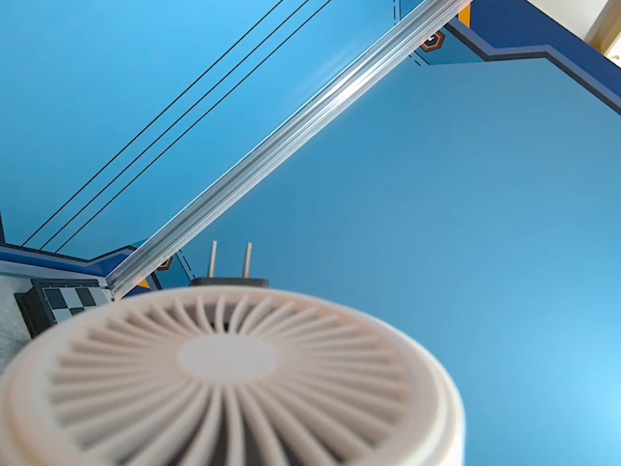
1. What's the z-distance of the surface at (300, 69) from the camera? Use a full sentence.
Seen from the camera, the surface at (300, 69) lies at a depth of 28.1 inches.
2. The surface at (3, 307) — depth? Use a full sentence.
The picture puts the surface at (3, 307) at a depth of 19.8 inches.
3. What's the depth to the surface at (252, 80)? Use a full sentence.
Looking through the camera, the surface at (252, 80) is about 25.4 inches away.
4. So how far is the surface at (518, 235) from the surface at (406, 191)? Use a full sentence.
Between the surface at (518, 235) and the surface at (406, 191), the distance is 7.0 inches.
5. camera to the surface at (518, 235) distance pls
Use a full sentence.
The surface at (518, 235) has a depth from the camera of 28.7 inches.
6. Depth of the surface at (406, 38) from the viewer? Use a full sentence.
Measured from the camera, the surface at (406, 38) is 31.3 inches away.
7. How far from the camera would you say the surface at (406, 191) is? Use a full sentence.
The depth of the surface at (406, 191) is 30.5 inches.
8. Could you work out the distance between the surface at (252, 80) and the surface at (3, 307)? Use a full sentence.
The distance of the surface at (252, 80) from the surface at (3, 307) is about 19.5 inches.
